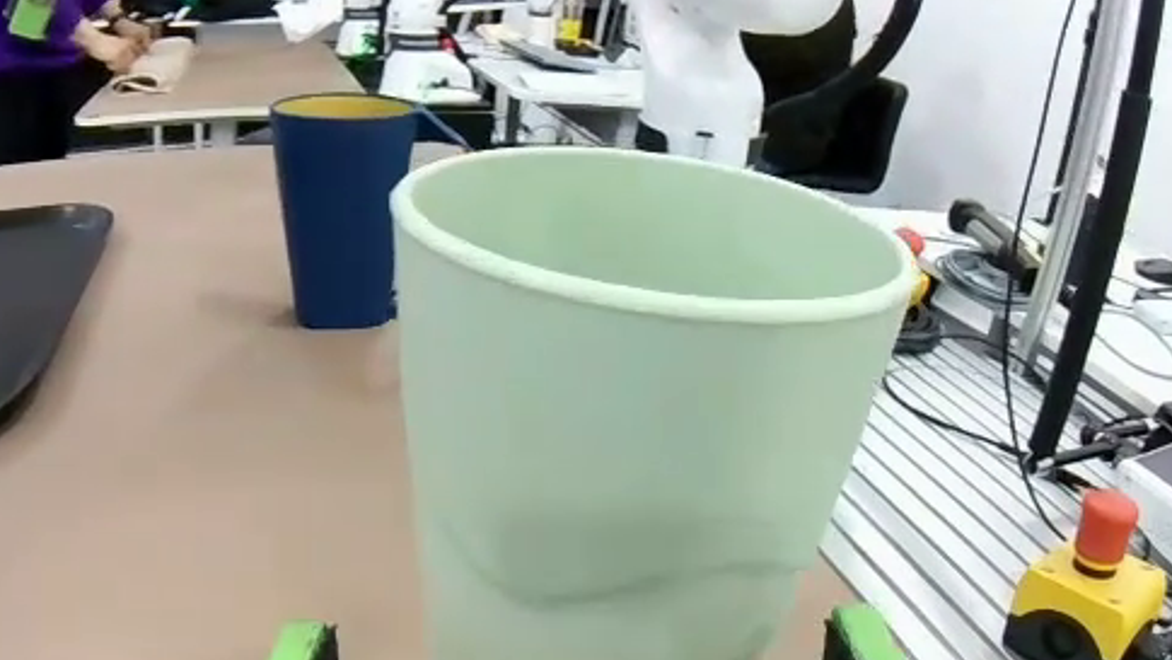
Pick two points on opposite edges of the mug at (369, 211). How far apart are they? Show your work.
Real size ≈ 12.4 cm
Edges: (369, 97), (369, 327)
Size in pixels = 327 - 97 = 230 px
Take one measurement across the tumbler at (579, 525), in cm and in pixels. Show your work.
Real size ≈ 7.0 cm
Edges: (415, 534), (833, 512)
Size in pixels = √((833 - 415)² + (534 - 512)²) = 419 px
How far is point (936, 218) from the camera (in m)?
1.135
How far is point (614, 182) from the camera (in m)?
0.173
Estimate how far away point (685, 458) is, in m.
0.115
